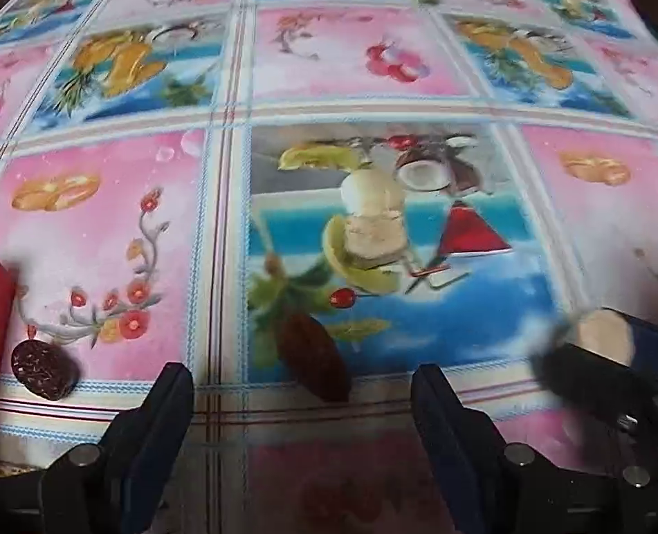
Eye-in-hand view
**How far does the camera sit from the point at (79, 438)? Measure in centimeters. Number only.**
12.0

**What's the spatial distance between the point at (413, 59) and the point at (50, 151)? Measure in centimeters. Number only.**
22.4

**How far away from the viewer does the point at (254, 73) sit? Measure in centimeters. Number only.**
22.8

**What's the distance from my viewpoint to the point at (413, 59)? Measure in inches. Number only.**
9.6

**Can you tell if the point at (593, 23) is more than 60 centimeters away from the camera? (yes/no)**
No

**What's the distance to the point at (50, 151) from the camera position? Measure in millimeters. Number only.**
192

